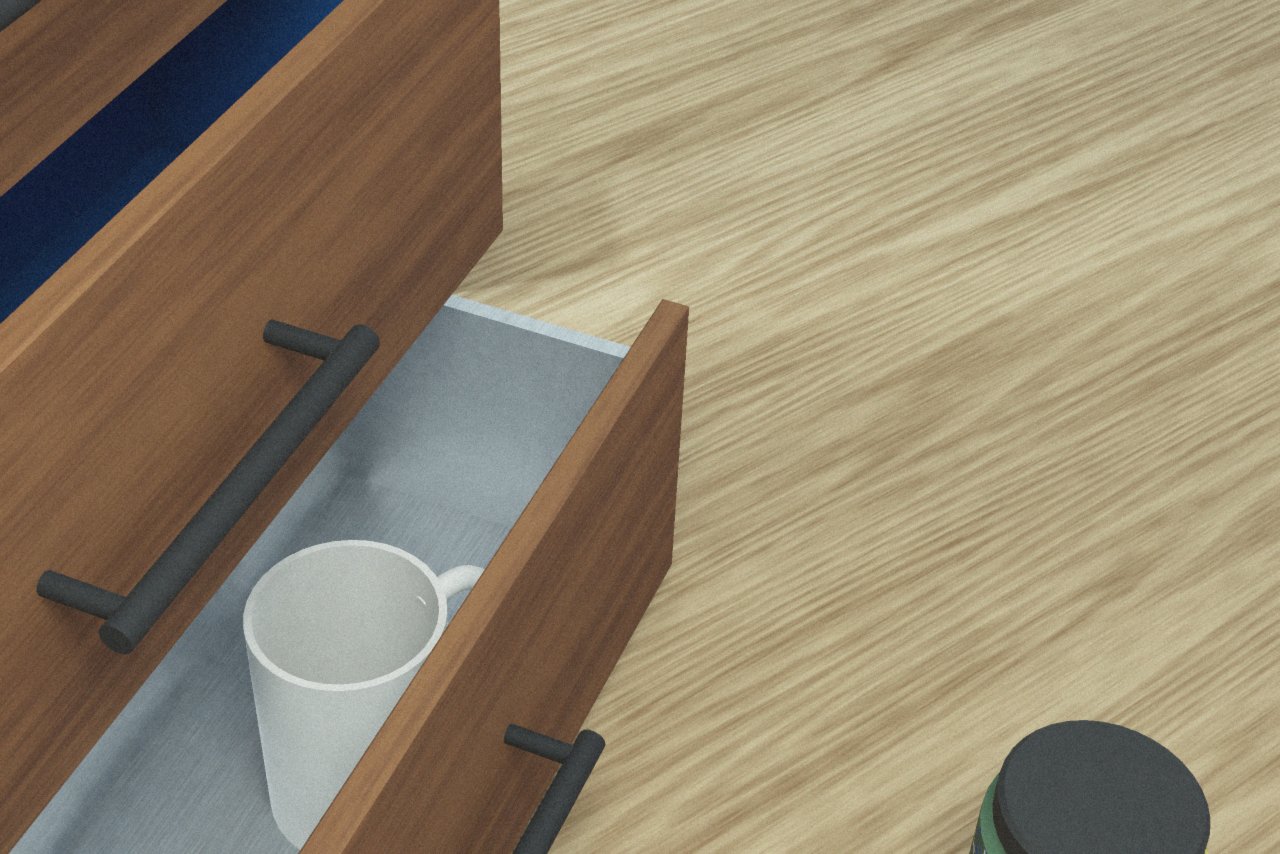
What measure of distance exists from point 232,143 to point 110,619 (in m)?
0.147

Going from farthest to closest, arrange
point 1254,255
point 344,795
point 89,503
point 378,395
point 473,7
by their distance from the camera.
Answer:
point 1254,255 > point 378,395 > point 473,7 > point 344,795 > point 89,503

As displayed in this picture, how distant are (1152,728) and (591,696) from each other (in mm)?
247

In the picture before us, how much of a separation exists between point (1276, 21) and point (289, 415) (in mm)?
930

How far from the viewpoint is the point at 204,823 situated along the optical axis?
775 millimetres

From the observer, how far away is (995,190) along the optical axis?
3.741 feet

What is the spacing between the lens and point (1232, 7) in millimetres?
1310

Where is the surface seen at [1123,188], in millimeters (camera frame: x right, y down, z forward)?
(289, -143, 1146)

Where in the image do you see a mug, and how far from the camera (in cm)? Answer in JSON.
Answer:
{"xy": [336, 640], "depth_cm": 77.8}

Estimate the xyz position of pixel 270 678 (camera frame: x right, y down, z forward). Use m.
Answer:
(-0.135, 0.092, 0.699)

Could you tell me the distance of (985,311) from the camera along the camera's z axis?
105.5 cm

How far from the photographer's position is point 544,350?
823 mm

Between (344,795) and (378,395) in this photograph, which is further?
(378,395)

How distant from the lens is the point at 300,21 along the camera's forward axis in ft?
2.496

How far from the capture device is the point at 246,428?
2.077ft

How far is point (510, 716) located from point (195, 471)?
170mm

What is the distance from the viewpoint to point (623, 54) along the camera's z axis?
1238 mm
